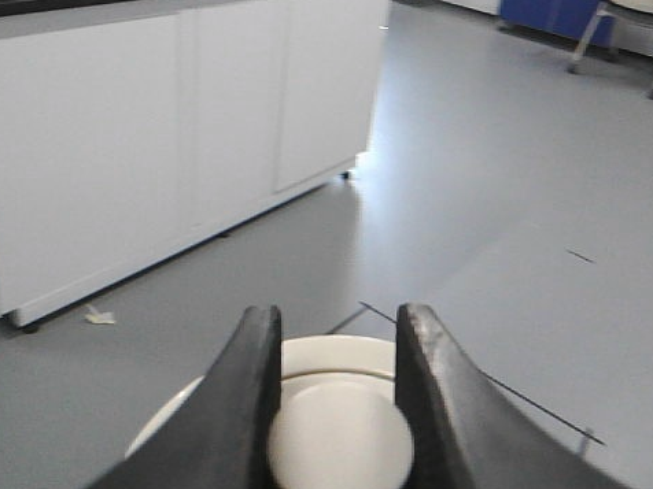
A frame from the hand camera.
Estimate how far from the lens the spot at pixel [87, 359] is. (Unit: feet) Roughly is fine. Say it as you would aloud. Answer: Five feet.
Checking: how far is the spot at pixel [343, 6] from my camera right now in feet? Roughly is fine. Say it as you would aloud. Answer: Seven feet.
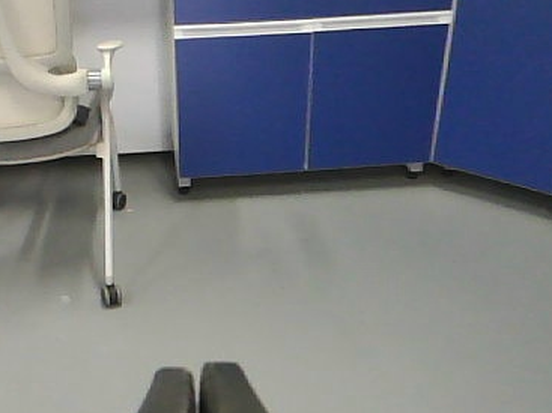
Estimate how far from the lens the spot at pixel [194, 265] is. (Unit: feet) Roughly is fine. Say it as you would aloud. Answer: Six feet.
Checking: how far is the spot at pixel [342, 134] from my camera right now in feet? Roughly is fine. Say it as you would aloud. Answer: Seven feet.
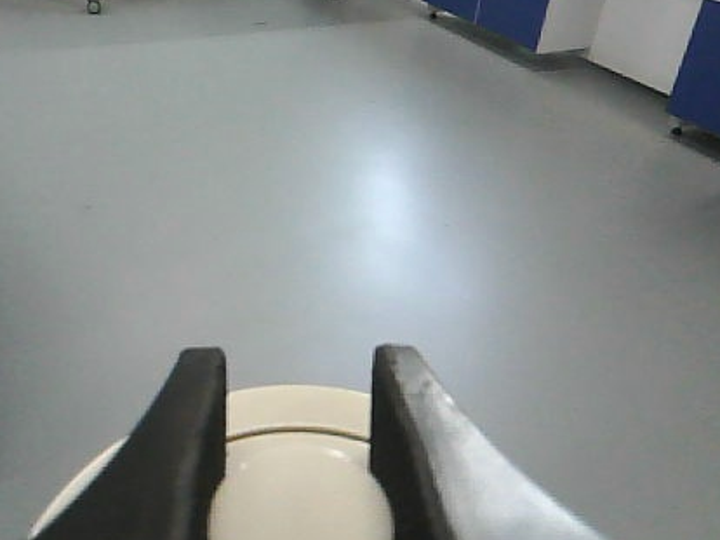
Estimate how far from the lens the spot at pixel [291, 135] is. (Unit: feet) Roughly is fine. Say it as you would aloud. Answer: Nine feet.
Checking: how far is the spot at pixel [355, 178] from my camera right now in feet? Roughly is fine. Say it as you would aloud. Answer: Eight feet.
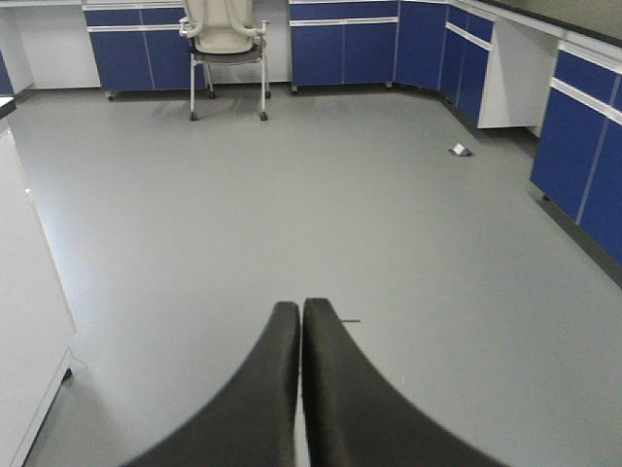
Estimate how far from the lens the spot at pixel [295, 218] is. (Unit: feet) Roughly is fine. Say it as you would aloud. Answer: Seven feet.
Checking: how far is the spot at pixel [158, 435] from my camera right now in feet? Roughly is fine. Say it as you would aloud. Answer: Four feet.
